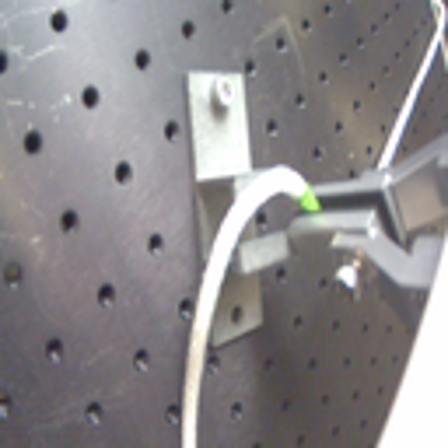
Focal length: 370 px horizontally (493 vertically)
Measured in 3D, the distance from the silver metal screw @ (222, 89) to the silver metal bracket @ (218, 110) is 0.007 m.
